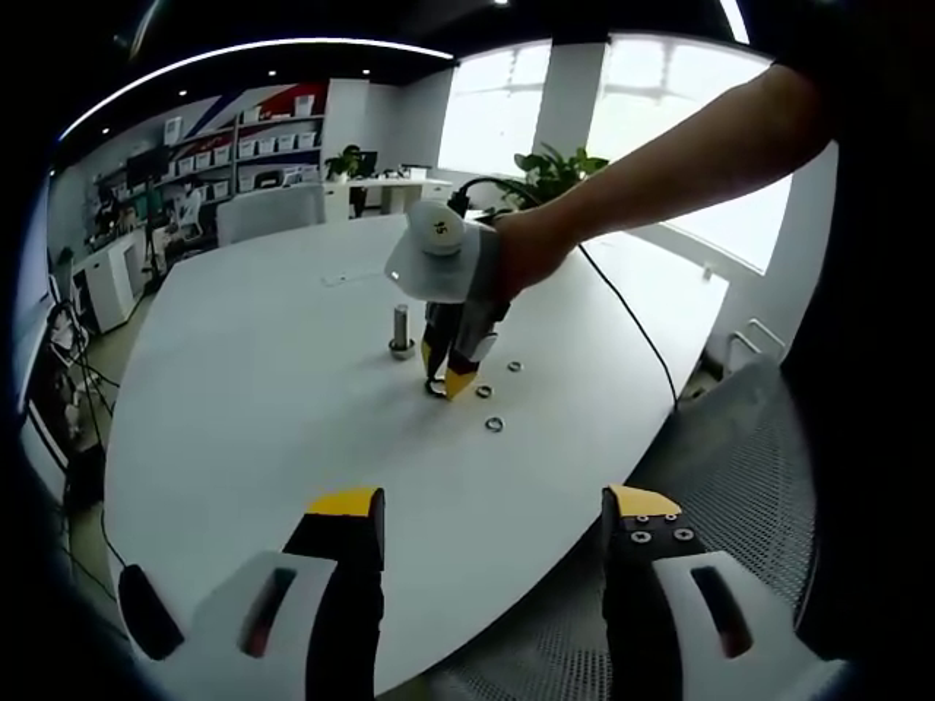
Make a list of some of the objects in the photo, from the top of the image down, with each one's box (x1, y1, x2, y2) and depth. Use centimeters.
white storage bin: [298, 131, 316, 150]; 349.4 cm
white storage bin: [278, 133, 297, 152]; 326.4 cm
green potted plant: [498, 143, 609, 210]; 83.3 cm
green potted plant: [326, 145, 361, 183]; 259.1 cm
white desk: [321, 178, 453, 223]; 304.8 cm
white desk: [105, 216, 728, 692]; 30.4 cm

